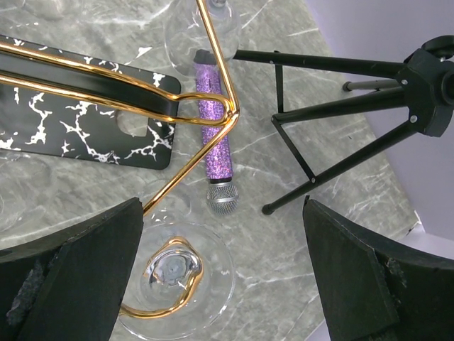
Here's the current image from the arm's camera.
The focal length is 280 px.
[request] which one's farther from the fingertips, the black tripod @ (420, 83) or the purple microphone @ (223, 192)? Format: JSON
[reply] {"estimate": "purple microphone"}
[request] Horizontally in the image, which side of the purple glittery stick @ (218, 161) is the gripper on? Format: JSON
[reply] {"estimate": "right"}
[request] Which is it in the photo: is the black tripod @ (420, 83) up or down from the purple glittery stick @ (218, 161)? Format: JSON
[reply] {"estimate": "up"}
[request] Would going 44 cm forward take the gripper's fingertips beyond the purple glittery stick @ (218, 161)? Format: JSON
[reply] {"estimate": true}
